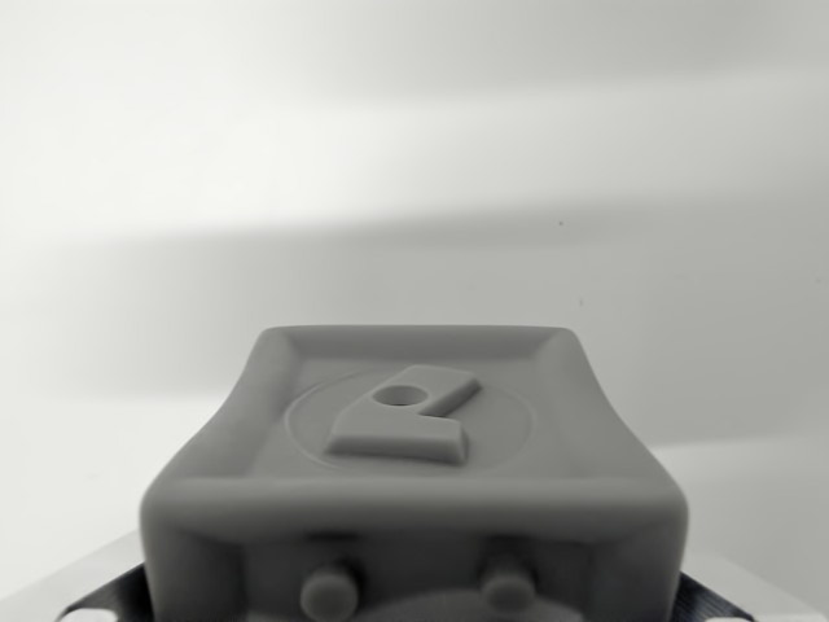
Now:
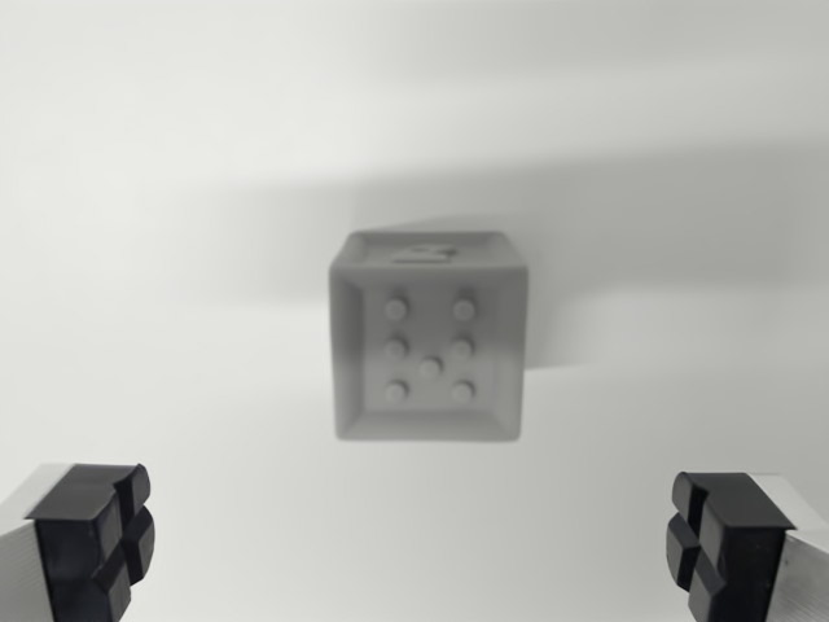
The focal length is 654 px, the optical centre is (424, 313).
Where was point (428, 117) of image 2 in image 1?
[418, 100]
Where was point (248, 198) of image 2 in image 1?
[153, 221]
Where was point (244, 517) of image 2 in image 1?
out of view
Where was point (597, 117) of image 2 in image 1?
[671, 99]
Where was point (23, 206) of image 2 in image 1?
out of view
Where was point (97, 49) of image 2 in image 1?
out of view
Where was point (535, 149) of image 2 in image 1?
[577, 148]
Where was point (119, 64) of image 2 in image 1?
out of view
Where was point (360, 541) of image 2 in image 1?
out of view
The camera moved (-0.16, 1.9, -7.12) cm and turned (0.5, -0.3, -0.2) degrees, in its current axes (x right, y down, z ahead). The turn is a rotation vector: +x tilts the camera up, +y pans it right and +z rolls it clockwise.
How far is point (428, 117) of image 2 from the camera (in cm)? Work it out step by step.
In image 1: (418, 100)
Lens distortion: small
Without the rotation = (418, 100) rotated by (-0.5, 0.3, 0.2) degrees = (422, 106)
Shift in y = 106 - 117 = -11 px
Pixels from centre = 106 - 313 = -207 px
Depth = (focal length × move down - pixels from centre × move ahead) / shift = (654 × 1.9 - (-207) × (-7.12)) / (-11) = (1242.6 - 1473.84) / (-11) = -231.24 / (-11) = 21.0 cm
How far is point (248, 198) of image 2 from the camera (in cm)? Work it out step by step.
In image 1: (153, 221)
Lens distortion: small
Without the rotation = (153, 221) rotated by (-0.5, 0.3, 0.2) degrees = (158, 226)
Shift in x = 158 - 248 = -90 px
Pixels from centre = 158 - 424 = -266 px
Depth = (focal length × move right - pixels from centre × move ahead) / shift = (654 × (-0.16) - (-266) × (-7.12)) / (-90) = (-104.64 - 1893.92) / (-90) = -1998.56 / (-90) = 22.2 cm
